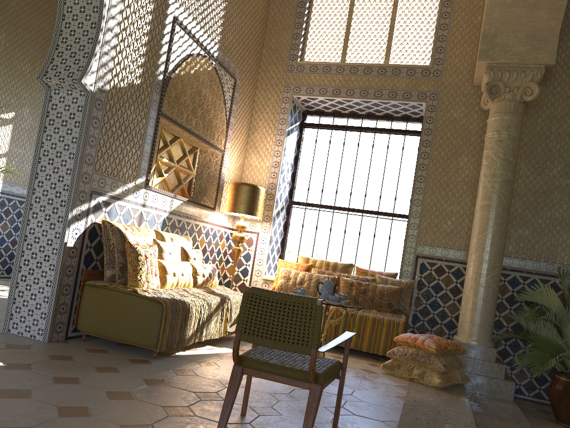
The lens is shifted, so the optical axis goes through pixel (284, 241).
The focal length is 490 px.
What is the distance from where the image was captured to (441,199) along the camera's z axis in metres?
9.57

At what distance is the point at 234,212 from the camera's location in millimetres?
9574

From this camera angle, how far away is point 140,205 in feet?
24.3

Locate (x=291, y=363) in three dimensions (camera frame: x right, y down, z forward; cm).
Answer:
(5, 97, 391)

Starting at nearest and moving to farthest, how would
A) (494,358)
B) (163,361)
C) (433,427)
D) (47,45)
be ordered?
(433,427), (163,361), (494,358), (47,45)

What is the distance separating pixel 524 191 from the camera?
9145 millimetres

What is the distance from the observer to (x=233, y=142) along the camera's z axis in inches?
401

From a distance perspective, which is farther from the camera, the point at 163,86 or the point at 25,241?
the point at 163,86

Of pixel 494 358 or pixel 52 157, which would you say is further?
pixel 494 358

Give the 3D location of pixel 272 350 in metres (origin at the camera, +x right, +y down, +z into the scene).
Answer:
(-0.11, 0.94, 4.24)

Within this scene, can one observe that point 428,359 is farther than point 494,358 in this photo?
No

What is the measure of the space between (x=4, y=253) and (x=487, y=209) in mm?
10335

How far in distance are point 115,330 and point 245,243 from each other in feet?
15.9

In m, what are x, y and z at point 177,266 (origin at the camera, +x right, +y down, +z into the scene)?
(-1.58, 0.37, 7.22)

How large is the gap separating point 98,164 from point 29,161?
251 inches

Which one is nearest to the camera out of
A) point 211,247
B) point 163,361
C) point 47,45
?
point 163,361

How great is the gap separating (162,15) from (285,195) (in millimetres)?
4887

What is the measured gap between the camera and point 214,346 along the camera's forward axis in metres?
7.33

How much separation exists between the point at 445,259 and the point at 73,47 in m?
7.15

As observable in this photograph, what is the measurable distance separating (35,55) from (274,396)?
10.2 m

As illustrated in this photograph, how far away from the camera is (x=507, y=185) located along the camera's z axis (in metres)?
8.42

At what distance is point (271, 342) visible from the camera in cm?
363

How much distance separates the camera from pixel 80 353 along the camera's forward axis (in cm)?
572
